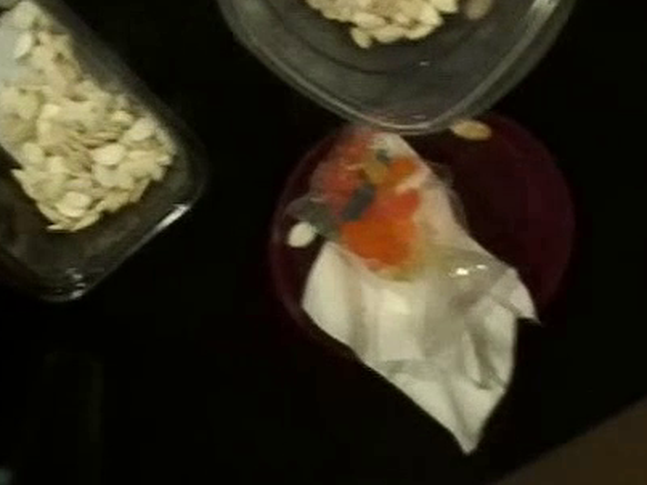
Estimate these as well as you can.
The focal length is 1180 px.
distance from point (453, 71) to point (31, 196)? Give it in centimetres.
Around 26.0 cm.
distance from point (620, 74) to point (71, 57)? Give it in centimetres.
Around 32.1 cm.
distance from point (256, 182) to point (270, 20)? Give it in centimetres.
Around 12.4 cm.
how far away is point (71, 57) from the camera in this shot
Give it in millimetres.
It's roughly 662 mm from the lens.
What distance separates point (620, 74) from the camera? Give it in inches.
Roughly 28.3 in from the viewpoint.
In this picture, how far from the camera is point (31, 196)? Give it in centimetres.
Point (31, 196) sits about 70.5 cm away.
